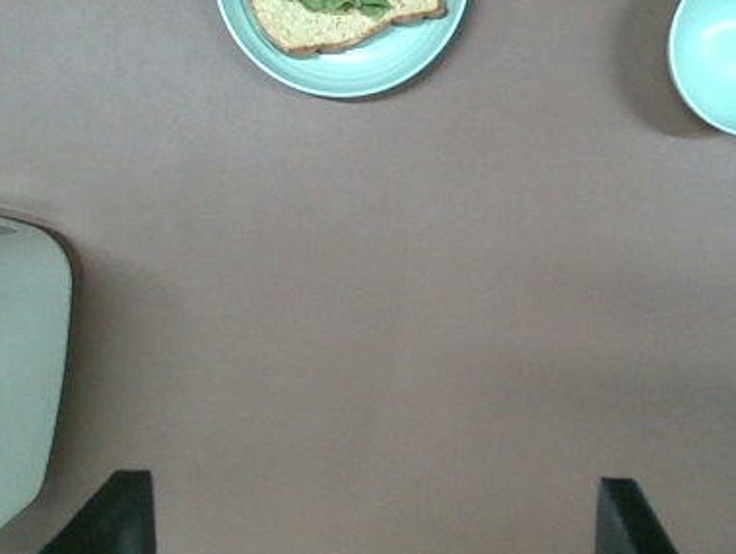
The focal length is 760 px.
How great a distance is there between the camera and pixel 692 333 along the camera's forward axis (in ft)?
2.004

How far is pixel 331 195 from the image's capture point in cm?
62.0

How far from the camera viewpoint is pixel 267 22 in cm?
58.2

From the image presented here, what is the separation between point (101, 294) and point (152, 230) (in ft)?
0.230

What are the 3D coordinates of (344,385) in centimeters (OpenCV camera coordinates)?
(-1.9, 9.1, 64.3)

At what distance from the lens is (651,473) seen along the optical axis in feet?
2.070

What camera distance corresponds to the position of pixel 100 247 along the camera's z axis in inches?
25.34

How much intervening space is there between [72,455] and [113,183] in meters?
0.237

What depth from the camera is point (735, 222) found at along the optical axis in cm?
59.4

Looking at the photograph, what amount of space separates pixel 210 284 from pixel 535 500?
329 millimetres

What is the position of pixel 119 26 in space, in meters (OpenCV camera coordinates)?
(-0.201, -0.204, 0.614)

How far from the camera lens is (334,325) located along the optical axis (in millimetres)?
636

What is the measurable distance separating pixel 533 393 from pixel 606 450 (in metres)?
0.080

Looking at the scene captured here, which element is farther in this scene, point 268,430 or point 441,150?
point 268,430

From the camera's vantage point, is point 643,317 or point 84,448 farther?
point 84,448

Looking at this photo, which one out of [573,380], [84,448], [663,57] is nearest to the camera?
[663,57]

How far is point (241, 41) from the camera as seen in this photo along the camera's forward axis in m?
0.587

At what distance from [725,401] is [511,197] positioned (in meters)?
0.249

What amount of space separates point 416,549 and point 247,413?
18.6cm

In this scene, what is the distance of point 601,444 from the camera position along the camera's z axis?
631mm

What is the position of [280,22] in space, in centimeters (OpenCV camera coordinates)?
(-6.8, -19.8, 58.1)

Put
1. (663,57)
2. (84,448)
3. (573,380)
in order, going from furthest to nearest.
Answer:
1. (84,448)
2. (573,380)
3. (663,57)
